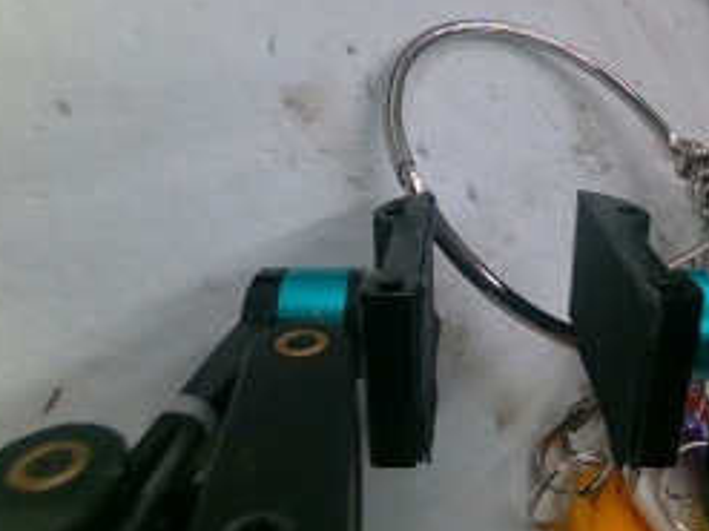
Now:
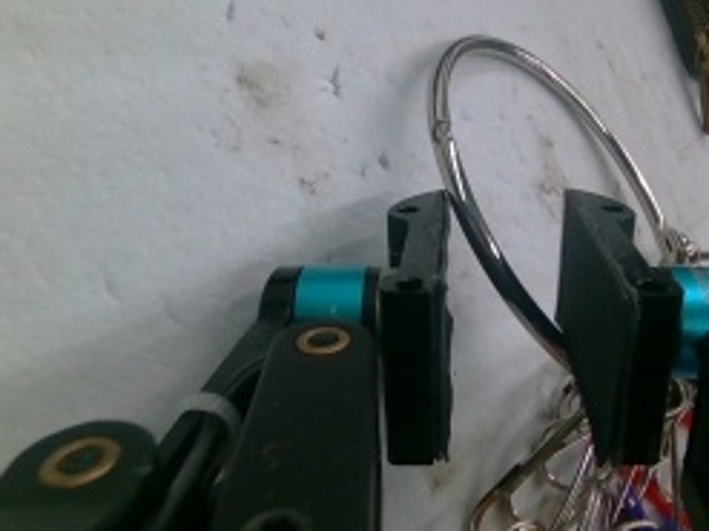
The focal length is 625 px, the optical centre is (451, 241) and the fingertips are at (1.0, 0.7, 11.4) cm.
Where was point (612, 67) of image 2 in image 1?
[642, 21]
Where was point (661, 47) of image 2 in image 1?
out of view
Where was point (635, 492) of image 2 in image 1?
[693, 415]
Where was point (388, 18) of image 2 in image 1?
[411, 22]
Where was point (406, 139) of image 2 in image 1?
[439, 127]
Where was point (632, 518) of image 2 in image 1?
[692, 439]
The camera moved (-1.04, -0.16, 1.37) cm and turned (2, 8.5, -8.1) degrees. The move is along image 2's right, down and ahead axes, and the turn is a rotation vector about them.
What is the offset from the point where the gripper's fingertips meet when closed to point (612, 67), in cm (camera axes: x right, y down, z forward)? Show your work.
Match in image 1: (642, 21)
Lens distortion: small
Without the rotation = (642, 21) rotated by (-2, -8.5, 8.1) degrees = (569, 74)
Disparity in x = 569 - 612 = -43 px
Pixels from centre = 569 - 451 = 118 px
Depth = (focal length * move right - pixels from centre * move ahead) / disparity = (625 * (-1.04) - 118 * 1.37) / (-43) = (-650 - 161.66) / (-43) = -811.66 / (-43) = 18.9 cm
Right of the camera = (x - centre x) * depth / focal length = (612 - 451) * 18.9 / 625 = 4.9 cm
Down from the camera = (y - centre y) * depth / focal length = (67 - 241) * 18.9 / 625 = -5.3 cm
From the fingertips = (right, down, depth) - fingertips = (4.9, -5.3, 18.9) - (1.0, 0.7, 11.4) = (3.9, -6.0, 7.5) cm
If I closed now, would that point be between the fingertips? no
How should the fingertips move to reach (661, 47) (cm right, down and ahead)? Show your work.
Match in image 1: out of view, so can't triangulate
Depth ≈ 22.8 cm
Right of the camera = (x - centre x) * depth / focal length = (661 - 451) * 22.8 / 625 = 7.7 cm
Down from the camera = (y - centre y) * depth / focal length = (47 - 241) * 22.8 / 625 = -7.1 cm
From the fingertips = (right, down, depth) - fingertips = (7.7, -7.1, 22.8) - (1.0, 0.7, 11.4) = (6.7, -7.8, 11.4) cm
If I closed now, would that point be between the fingertips? no
